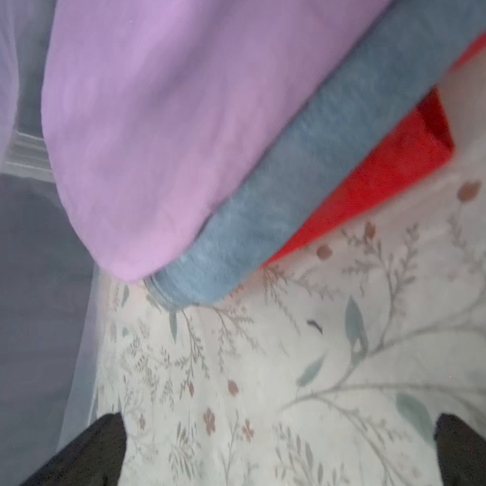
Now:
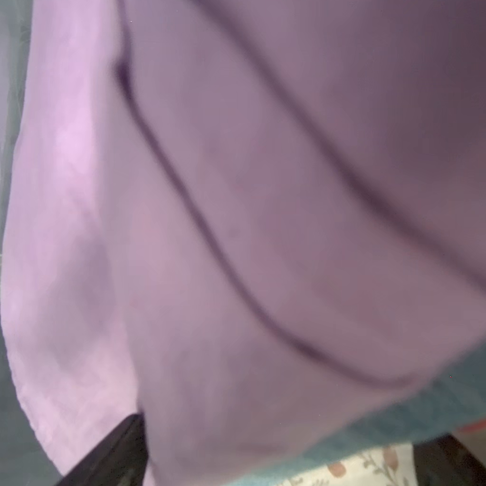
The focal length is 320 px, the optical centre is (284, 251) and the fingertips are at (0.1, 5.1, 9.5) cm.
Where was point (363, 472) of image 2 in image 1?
[346, 248]
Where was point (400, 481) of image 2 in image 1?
[374, 244]
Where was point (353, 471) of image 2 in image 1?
[338, 251]
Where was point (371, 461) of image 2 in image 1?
[354, 237]
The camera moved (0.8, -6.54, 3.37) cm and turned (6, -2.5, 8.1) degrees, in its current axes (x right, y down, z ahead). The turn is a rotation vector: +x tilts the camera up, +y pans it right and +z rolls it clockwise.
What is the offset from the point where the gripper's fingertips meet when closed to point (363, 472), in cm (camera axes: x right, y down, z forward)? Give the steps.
Same point in image 1: (346, 248)
Lens distortion: small
Without the rotation = (346, 248) rotated by (-6, 2.5, -8.1) degrees = (362, 272)
Shift in y = 272 - 472 = -200 px
Pixels from centre = 272 - 251 = 21 px
Depth = (focal length * move down - pixels from centre * move ahead) / shift = (320 * (-6.54) - 21 * 3.37) / (-200) = (-2092.8 - 70.77) / (-200) = -2163.57 / (-200) = 10.8 cm
Right of the camera: about 2.7 cm
Down from the camera: about 7.0 cm
From the fingertips = (right, down, depth) - fingertips = (2.7, 7.0, 10.8) - (0.1, 5.1, 9.5) = (2.6, 1.9, 1.3) cm
Between the fingers? no
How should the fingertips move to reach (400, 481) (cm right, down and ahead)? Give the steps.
Same point in image 1: (374, 244)
Lens distortion: small
Without the rotation = (374, 244) rotated by (-6, 2.5, -8.1) degrees = (390, 264)
Shift in y = 264 - 481 = -217 px
Pixels from centre = 264 - 251 = 13 px
Depth = (focal length * move down - pixels from centre * move ahead) / shift = (320 * (-6.54) - 13 * 3.37) / (-217) = (-2092.8 - 43.81) / (-217) = -2136.61 / (-217) = 9.8 cm
Right of the camera: about 3.6 cm
Down from the camera: about 6.6 cm
From the fingertips = (right, down, depth) - fingertips = (3.6, 6.6, 9.8) - (0.1, 5.1, 9.5) = (3.5, 1.5, 0.3) cm
Between the fingers? maybe
